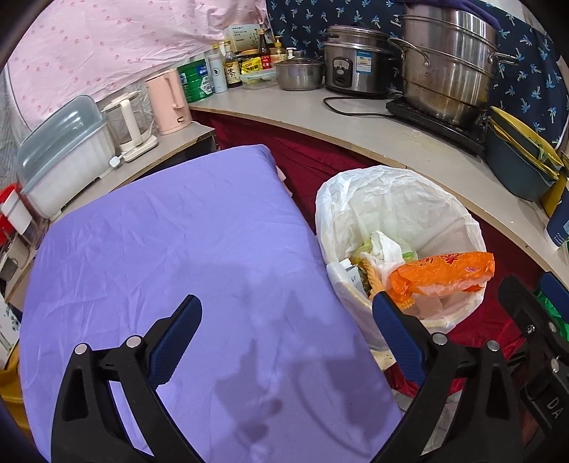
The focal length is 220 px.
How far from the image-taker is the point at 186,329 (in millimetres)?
90

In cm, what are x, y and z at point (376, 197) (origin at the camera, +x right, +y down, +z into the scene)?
(15.1, -5.6, 33.7)

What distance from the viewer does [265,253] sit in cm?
27.2

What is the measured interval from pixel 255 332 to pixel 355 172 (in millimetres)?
244

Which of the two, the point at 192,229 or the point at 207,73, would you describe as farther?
the point at 207,73

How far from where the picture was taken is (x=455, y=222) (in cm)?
27.2

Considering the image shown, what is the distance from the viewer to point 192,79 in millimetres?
672

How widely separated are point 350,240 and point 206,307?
26.8 centimetres

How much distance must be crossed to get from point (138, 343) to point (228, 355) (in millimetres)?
151

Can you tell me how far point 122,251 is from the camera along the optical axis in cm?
28.1

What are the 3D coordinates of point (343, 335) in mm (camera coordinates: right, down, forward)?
(59, 106, 200)

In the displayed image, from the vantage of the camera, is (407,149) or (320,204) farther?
(407,149)

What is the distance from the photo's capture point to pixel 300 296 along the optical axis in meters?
0.231

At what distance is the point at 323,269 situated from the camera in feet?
0.827

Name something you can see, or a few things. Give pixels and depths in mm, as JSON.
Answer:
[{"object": "purple-covered worktop", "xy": [170, 256], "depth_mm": 273}, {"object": "wrapper", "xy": [441, 270], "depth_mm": 200}]

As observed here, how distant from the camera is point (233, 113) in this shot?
571mm

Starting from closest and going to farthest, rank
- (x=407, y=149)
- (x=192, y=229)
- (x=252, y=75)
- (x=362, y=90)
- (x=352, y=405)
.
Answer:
(x=352, y=405) → (x=192, y=229) → (x=407, y=149) → (x=362, y=90) → (x=252, y=75)

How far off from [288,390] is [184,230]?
257 millimetres
